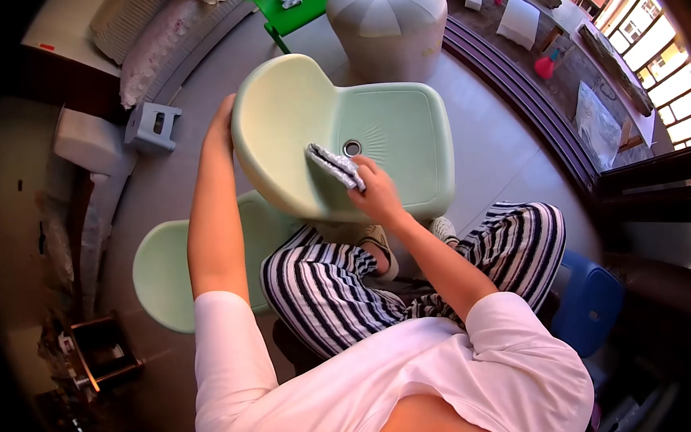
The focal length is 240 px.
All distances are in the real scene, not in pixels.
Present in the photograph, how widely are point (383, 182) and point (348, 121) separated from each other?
0.745 ft

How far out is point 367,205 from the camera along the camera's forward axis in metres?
0.416

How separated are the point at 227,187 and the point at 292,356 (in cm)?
38.4

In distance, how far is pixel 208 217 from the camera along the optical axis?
27.6 cm

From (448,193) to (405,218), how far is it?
16.2 centimetres

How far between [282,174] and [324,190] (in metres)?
0.154

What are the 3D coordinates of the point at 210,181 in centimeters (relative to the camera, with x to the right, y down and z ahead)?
(-18.3, -4.7, 29.3)

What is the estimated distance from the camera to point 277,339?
1.483 feet

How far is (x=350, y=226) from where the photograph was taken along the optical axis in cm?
82.4

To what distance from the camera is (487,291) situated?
314mm

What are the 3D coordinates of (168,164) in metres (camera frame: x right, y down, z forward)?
(-1.049, -0.305, 1.142)

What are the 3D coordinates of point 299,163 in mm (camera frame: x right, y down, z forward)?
(-82, -93, 422)

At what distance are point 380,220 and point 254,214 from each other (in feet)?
1.179

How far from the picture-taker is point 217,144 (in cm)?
30.8

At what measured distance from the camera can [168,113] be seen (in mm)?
990

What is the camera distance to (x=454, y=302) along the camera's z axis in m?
0.349

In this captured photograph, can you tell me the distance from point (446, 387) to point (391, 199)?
0.999 ft

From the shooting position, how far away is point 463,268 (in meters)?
0.346
